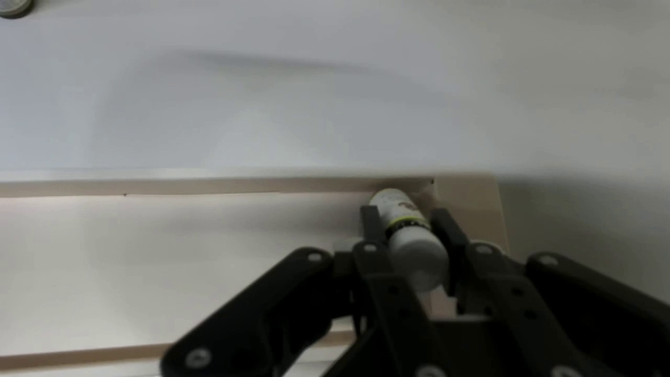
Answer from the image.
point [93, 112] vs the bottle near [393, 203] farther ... point [93, 112]
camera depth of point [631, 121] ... 27.5 cm
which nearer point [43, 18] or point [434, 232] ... point [434, 232]
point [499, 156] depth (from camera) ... 25.0 cm
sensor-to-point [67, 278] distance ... 18.9 cm
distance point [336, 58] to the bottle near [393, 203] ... 12.0 cm
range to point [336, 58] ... 24.9 cm
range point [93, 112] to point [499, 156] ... 24.5 cm
